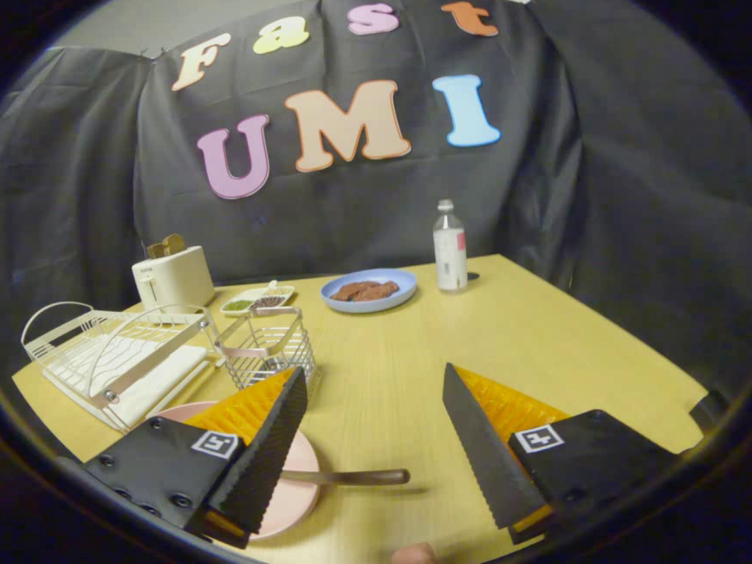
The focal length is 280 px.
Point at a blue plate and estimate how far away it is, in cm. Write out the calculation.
Location: (404, 279)
Endpoints: (320, 295), (415, 287)
Span in the image = sqrt((415 - 320)**2 + (295 - 287)**2) = 95 px
Actual span ~ 19.8 cm
Distance from the camera = focal length * actual span / span in the image = 280 * 19.8 / 95 = 58.4 cm
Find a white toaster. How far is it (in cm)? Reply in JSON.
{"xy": [173, 276], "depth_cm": 49.9}
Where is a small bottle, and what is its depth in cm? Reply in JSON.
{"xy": [450, 253], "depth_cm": 52.2}
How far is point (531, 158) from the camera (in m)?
0.739
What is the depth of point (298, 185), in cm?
86.1
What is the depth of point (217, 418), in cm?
8.3
